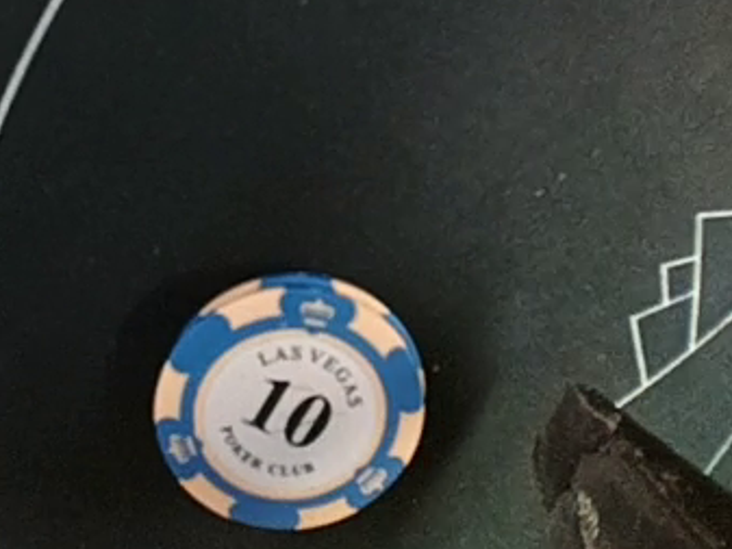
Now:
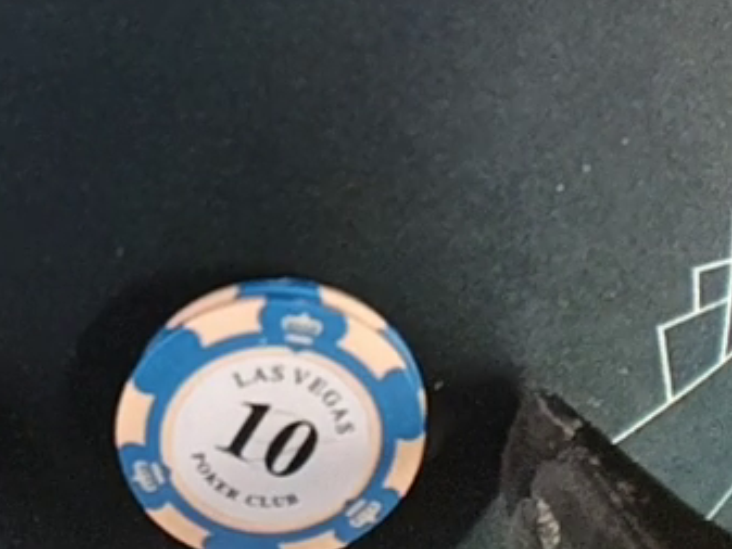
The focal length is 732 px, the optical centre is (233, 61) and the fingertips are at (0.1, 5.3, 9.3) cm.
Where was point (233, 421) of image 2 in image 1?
[257, 396]
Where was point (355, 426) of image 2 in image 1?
[363, 400]
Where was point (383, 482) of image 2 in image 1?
[388, 452]
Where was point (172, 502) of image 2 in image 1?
[203, 472]
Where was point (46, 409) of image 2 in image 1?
[88, 391]
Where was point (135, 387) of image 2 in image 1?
[172, 367]
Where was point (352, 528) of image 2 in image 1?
[362, 495]
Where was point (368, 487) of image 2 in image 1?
[375, 456]
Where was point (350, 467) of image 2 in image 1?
[360, 438]
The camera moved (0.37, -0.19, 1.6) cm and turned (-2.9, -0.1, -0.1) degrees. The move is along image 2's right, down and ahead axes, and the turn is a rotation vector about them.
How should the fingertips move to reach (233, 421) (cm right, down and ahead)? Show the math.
Match in image 1: (257, 396)
Lens distortion: noticeable, but triangulation still works here
With the camera's turn undone = (257, 396) rotated by (2.9, 0.1, 0.1) degrees = (257, 352)
Disparity in y = 352 − 421 = -69 px
Pixels from centre = 352 − 61 = 291 px
Depth = (focal length × move down − pixels from centre × move ahead) ÷ disparity = (732 × (-0.19) − 291 × 1.6) ÷ (-69) = (-139.08 − 465.6) ÷ (-69) = -604.68 ÷ (-69) = 8.8 cm
Right of the camera ≈ 0.0 cm
Down from the camera ≈ 4.7 cm
From the fingertips = (right, down, depth) − fingertips = (0.0, 4.7, 8.8) − (0.1, 5.3, 9.3) = (-0.1, -0.6, -0.5) cm
Would closing now pinch that exact spot? yes
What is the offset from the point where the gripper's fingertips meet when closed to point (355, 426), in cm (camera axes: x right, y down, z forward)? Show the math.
Match in image 1: (363, 400)
Lens distortion: noticeable, but triangulation still works here
With the camera's turn undone = (363, 400) rotated by (2.9, 0.1, 0.1) degrees = (361, 356)
Disparity in y = 356 − 426 = -70 px
Pixels from centre = 356 − 61 = 295 px
Depth = (focal length × move down − pixels from centre × move ahead) ÷ disparity = (732 × (-0.19) − 295 × 1.6) ÷ (-70) = (-139.08 − 472) ÷ (-70) = -611.08 ÷ (-70) = 8.7 cm
Right of the camera ≈ 1.6 cm
Down from the camera ≈ 4.8 cm
From the fingertips = (right, down, depth) − fingertips = (1.6, 4.8, 8.7) − (0.1, 5.3, 9.3) = (1.5, -0.5, -0.6) cm
Would closing now pinch that exact spot? yes
